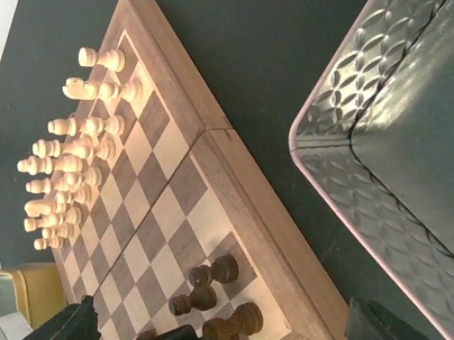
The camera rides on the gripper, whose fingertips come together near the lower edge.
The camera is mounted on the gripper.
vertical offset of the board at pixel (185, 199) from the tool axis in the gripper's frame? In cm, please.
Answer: 6.7 cm down
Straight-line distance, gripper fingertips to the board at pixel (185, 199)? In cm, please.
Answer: 18.8 cm
